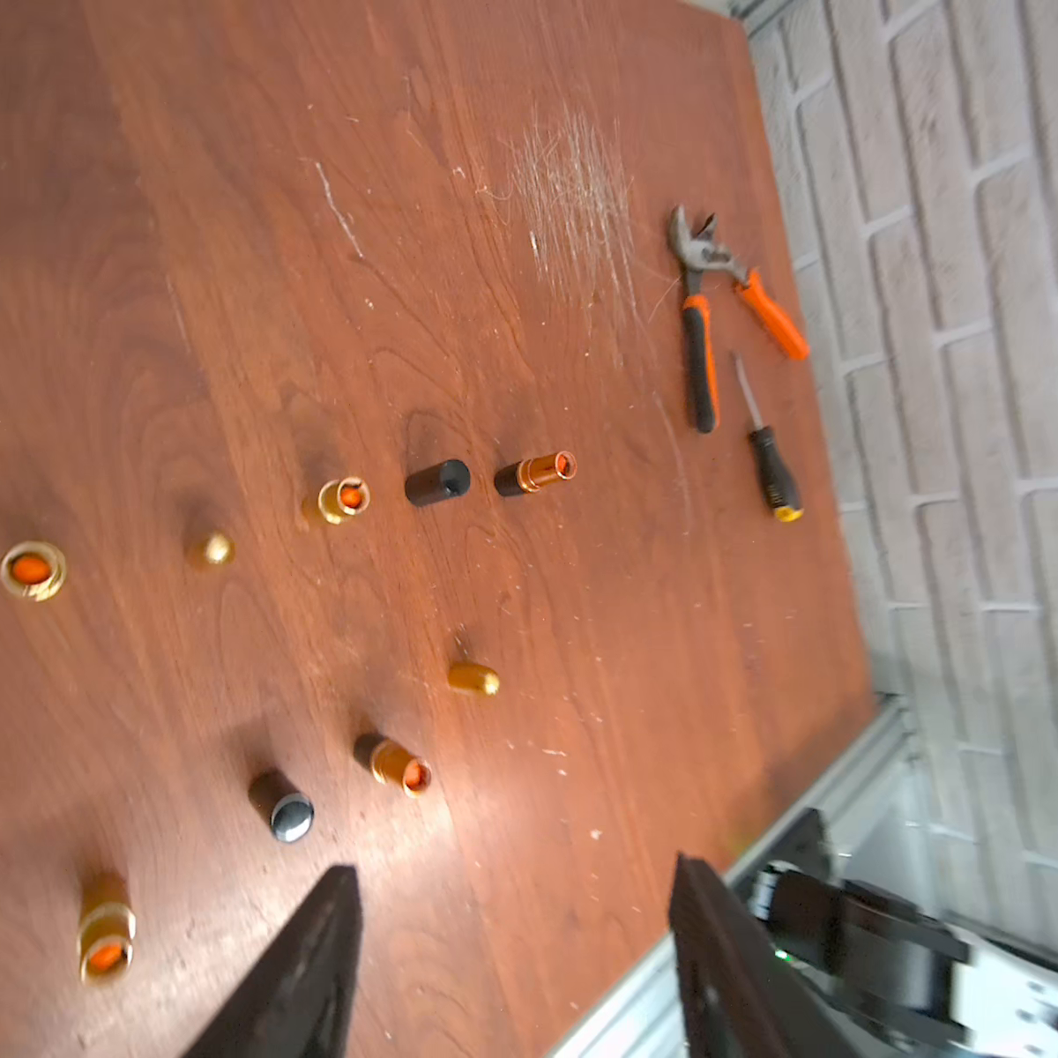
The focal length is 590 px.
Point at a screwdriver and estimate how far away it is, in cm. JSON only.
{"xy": [778, 487], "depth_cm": 56.7}
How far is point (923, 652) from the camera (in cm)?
67.7
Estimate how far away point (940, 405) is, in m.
0.60
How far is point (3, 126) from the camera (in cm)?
26.5
